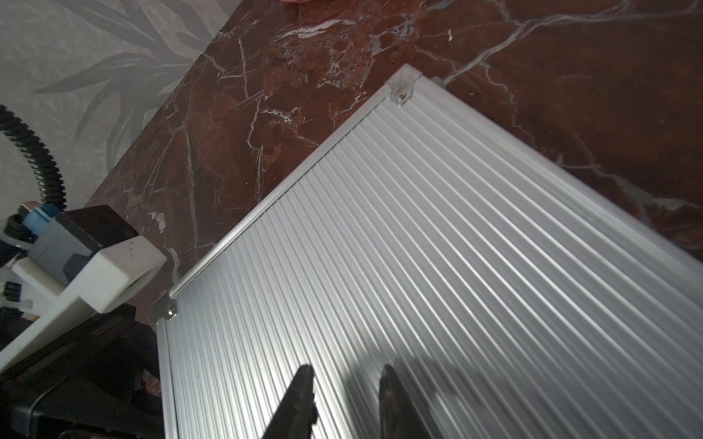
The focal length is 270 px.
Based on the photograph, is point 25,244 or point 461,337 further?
point 25,244

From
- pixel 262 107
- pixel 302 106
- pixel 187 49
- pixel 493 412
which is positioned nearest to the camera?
pixel 493 412

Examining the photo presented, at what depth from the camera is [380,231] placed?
114 mm

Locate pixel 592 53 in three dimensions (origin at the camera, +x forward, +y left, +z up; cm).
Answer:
(17.1, -14.7, 9.5)

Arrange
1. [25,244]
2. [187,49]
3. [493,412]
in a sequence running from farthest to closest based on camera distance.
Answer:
[187,49] > [25,244] > [493,412]

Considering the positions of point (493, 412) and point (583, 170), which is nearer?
point (493, 412)

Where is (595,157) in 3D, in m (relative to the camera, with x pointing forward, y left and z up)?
(0.150, -0.132, 0.031)

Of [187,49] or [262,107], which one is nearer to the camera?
[262,107]

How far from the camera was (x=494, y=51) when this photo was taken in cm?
20.1

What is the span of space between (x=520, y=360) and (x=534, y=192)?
5.2cm

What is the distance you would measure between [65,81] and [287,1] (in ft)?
1.263

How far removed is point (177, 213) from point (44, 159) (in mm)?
171

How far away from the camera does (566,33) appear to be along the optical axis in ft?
0.597

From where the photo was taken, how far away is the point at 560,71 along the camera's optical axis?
0.574 ft

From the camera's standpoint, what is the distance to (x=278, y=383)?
0.363 ft

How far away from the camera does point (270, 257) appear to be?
0.447 feet

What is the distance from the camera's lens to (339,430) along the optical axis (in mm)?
95

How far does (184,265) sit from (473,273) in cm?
27.6

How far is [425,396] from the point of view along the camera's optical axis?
8.7 centimetres

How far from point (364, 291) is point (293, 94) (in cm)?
24.8

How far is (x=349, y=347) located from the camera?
0.103 m

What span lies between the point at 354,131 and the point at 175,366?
0.503 feet

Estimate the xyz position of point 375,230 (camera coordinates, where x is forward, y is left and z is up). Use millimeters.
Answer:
(116, -10, -4)
